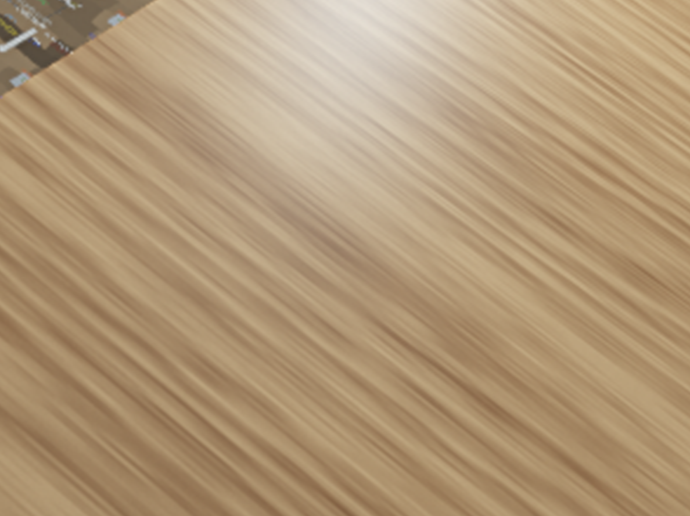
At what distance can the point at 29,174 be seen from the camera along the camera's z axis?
33.2 cm

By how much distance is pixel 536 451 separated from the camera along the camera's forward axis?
0.995ft

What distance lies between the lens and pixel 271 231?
33.6 cm

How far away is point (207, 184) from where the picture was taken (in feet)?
1.126

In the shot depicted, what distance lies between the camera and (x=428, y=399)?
308 millimetres

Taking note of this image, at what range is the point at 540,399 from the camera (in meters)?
0.315

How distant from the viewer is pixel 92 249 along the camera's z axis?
0.319 meters

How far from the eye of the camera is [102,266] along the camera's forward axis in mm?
316

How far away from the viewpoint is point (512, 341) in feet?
1.074
